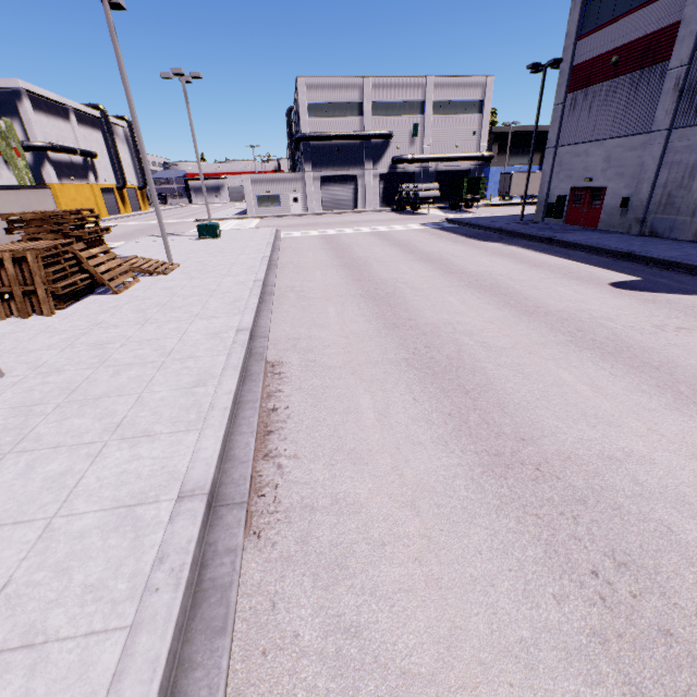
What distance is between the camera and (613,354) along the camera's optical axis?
7.08 metres

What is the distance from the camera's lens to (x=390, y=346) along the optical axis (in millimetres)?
7848

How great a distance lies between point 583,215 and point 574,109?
673 cm

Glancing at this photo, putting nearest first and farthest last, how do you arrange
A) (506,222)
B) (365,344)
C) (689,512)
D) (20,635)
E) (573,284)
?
(20,635)
(689,512)
(365,344)
(573,284)
(506,222)

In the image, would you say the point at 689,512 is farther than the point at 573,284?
No

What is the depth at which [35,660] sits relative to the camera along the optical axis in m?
2.55

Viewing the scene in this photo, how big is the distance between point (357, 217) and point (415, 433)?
38.5 metres

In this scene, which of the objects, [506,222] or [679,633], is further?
[506,222]

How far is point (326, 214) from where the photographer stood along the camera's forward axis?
150 ft

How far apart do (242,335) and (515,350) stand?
6.05 metres

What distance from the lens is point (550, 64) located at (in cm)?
2291

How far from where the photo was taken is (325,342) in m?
8.21

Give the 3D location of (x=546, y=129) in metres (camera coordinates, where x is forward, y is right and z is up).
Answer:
(56.78, 32.21, 35.75)

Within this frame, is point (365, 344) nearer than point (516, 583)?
No

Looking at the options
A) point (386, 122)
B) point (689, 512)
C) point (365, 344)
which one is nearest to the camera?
point (689, 512)

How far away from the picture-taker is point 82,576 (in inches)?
122

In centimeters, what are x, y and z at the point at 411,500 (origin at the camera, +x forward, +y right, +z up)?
(403, 72, -176)

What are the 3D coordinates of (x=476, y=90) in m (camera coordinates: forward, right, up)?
(44.81, 16.45, 33.12)

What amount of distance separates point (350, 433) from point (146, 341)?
18.6ft

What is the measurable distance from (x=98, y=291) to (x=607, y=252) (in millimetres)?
21166

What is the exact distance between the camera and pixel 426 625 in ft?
9.46

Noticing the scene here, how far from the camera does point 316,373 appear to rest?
22.6 feet

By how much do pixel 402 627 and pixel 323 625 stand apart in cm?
65
